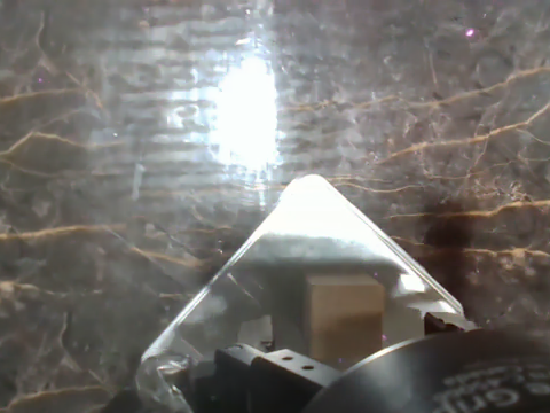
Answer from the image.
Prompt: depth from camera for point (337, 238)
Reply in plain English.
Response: That's 25.8 cm.

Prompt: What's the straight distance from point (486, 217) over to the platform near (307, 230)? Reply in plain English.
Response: ~9.2 cm

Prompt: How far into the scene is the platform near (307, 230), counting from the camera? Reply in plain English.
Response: Approximately 25.7 cm.

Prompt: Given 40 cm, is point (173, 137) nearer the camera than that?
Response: yep

